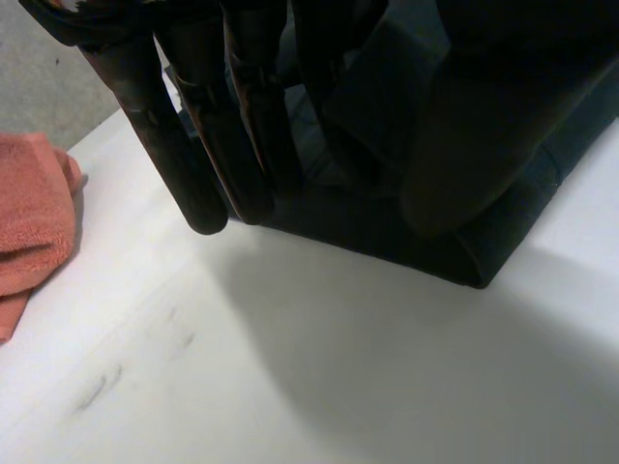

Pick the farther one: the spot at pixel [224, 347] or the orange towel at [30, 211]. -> the orange towel at [30, 211]
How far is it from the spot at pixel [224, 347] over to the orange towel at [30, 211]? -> 21.9 centimetres
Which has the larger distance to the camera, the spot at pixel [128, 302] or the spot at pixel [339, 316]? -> the spot at pixel [128, 302]
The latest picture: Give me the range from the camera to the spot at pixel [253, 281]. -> 16.8 centimetres
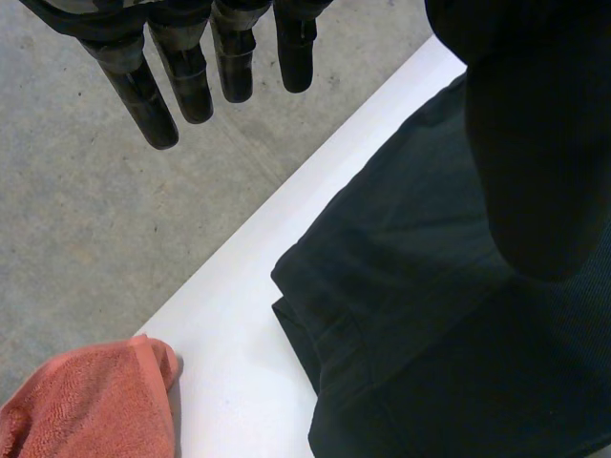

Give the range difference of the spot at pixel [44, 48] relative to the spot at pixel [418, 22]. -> -23.0 centimetres
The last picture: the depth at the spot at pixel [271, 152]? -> 68.1 centimetres
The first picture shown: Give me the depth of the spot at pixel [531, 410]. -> 9.8 centimetres
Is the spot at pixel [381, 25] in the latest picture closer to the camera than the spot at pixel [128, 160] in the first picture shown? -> no
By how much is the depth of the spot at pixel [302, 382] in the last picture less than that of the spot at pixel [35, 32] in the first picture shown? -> 28.4 centimetres
